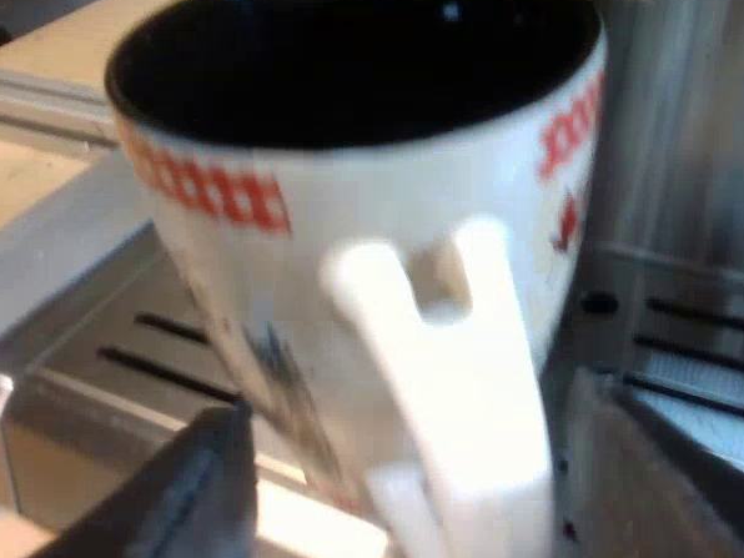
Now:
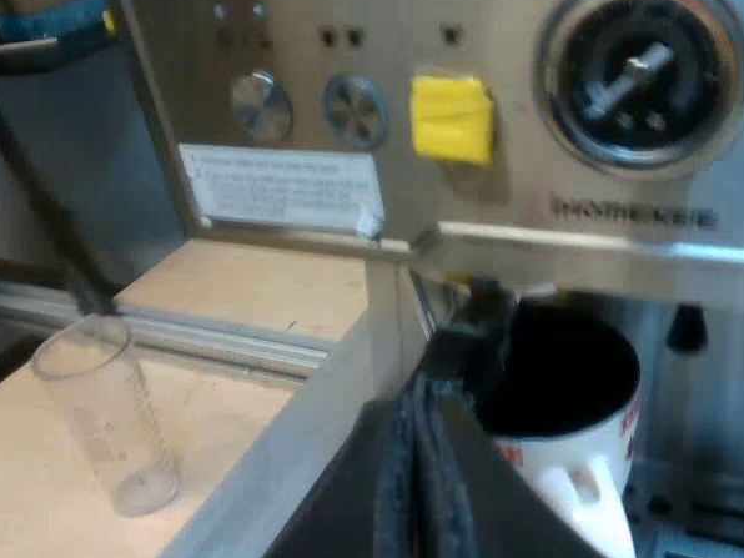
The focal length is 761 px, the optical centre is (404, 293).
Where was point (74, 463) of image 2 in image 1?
out of view
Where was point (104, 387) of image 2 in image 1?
out of view
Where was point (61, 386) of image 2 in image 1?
out of view
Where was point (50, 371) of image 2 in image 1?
out of view
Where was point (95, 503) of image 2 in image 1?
out of view
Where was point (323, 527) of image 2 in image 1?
on the gripper
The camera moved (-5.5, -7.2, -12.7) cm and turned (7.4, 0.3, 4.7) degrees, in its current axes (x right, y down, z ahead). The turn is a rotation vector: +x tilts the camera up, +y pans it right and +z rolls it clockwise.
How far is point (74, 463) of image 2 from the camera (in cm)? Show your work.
Match in image 1: out of view, so can't triangulate
Estimated depth ≈ 52.8 cm
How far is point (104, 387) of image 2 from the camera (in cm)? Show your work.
Match in image 1: out of view, so can't triangulate
Estimated depth ≈ 42.8 cm
